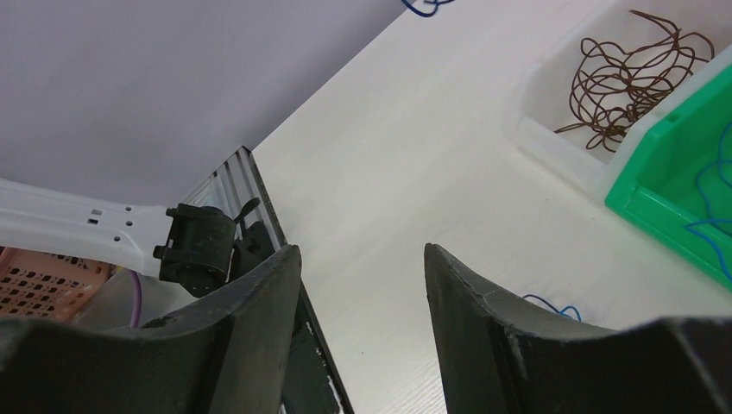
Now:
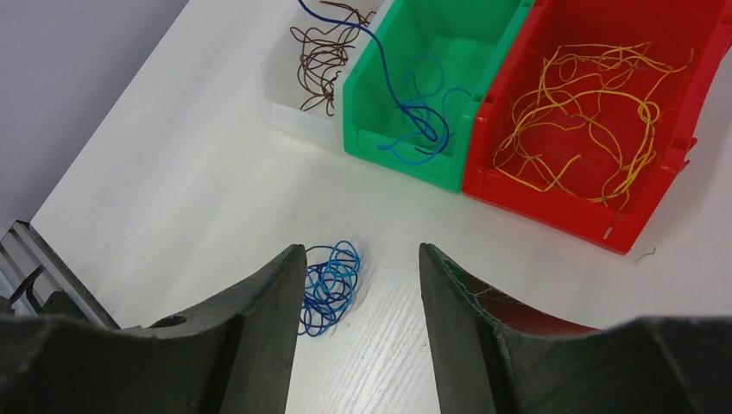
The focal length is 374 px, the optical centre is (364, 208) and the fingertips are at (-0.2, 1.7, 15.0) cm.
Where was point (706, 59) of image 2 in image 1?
out of view
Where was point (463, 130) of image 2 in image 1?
out of view
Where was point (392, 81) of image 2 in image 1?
[724, 141]
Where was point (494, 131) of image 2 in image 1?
out of view
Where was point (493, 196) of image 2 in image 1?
out of view
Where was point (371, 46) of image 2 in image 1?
[713, 86]
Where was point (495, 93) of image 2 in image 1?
out of view
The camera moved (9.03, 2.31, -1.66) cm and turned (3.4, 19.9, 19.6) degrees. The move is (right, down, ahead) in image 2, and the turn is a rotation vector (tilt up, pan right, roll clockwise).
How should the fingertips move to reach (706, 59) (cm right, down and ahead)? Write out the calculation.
In image 1: out of view, so can't triangulate
Depth by eye ≈ 22.1 cm
Right of the camera ≈ 20.4 cm
Down from the camera ≈ -8.9 cm
Offset = (right, down, depth) − fingertips = (20.4, -8.9, 22.1) − (-0.2, 1.7, 15.0) = (20.6, -10.6, 7.1) cm
Between the fingers? no
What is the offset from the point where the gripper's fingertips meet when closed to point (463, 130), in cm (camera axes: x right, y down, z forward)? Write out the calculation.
In image 1: out of view, so can't triangulate
Depth by eye ≈ 27.4 cm
Right of the camera = (x − centre x) × depth / focal length = (463 − 364) × 27.4 / 374 = 7.3 cm
Down from the camera = (y − centre y) × depth / focal length = (130 − 208) × 27.4 / 374 = -5.7 cm
Offset = (right, down, depth) − fingertips = (7.3, -5.7, 27.4) − (-0.2, 1.7, 15.0) = (7.5, -7.4, 12.4) cm
Between the fingers? no
